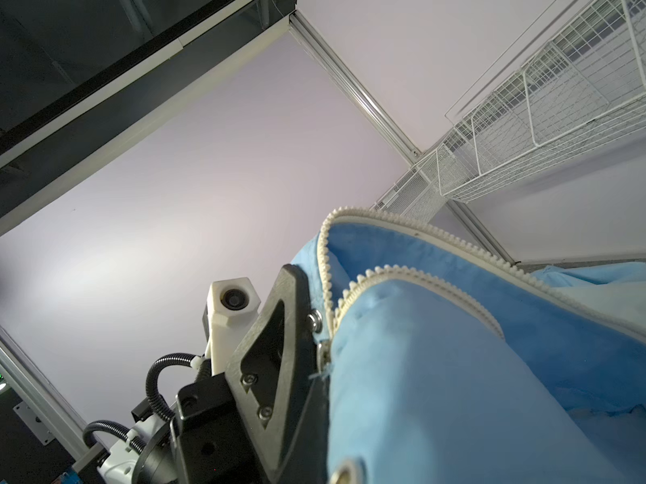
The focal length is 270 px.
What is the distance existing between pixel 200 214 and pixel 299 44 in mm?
556

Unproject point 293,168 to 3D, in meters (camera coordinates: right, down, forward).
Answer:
(-0.080, -0.192, 0.757)

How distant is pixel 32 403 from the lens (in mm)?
600

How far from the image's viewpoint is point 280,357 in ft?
0.52

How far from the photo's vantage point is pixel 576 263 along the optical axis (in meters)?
0.59

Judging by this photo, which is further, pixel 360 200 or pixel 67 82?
pixel 67 82

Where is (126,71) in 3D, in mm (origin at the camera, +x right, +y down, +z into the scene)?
(-1205, -982, 1691)

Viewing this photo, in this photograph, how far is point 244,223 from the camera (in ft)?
2.36

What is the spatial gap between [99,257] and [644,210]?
3.659 ft

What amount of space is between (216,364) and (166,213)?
0.62m

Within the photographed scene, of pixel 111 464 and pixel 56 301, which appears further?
pixel 56 301

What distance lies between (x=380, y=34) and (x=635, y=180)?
56.1cm

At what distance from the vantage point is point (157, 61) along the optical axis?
1780mm

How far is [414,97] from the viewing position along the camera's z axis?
0.66 metres

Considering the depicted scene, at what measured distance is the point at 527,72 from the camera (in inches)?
17.02

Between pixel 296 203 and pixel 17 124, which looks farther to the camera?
pixel 17 124

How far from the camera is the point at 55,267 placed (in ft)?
2.14

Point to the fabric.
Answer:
(444, 377)
